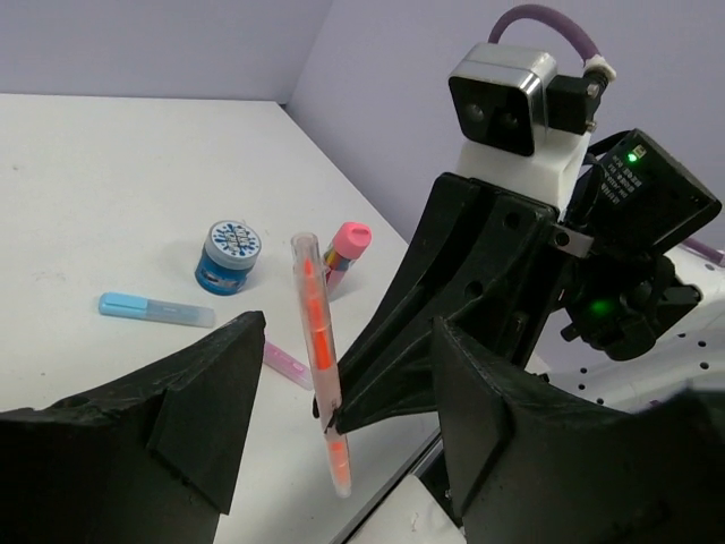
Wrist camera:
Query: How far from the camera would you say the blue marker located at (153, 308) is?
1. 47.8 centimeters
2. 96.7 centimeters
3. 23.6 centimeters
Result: 1
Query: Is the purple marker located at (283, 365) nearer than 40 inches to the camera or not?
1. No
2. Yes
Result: 2
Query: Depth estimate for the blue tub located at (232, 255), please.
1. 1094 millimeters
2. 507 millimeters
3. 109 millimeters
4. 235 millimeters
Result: 2
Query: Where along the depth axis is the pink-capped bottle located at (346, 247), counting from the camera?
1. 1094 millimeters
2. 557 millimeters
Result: 2
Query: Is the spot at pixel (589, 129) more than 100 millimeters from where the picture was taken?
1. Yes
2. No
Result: 1
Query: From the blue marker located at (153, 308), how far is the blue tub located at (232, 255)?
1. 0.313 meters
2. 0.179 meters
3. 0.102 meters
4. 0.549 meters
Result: 3
